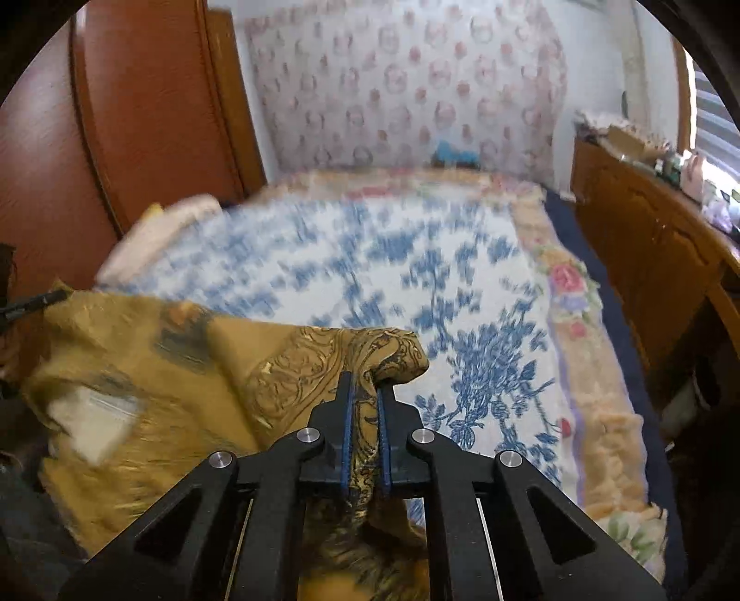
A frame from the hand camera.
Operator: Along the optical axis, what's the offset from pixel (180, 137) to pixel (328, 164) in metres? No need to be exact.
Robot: Around 1.2 meters
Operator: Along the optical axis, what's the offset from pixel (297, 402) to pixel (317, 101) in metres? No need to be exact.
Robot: Around 1.6 meters
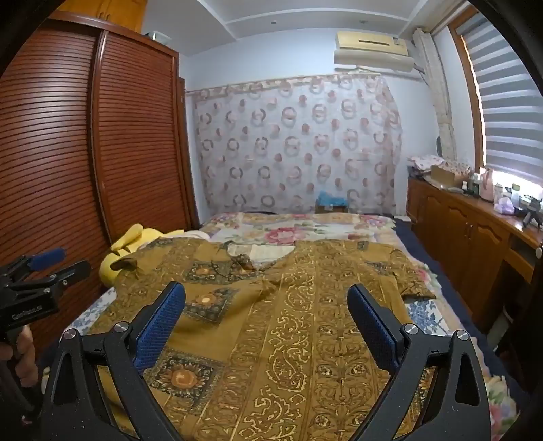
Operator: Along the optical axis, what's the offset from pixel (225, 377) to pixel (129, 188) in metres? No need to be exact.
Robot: Around 0.7 meters
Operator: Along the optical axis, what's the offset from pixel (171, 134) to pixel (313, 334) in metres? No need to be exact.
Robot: Around -1.0 meters
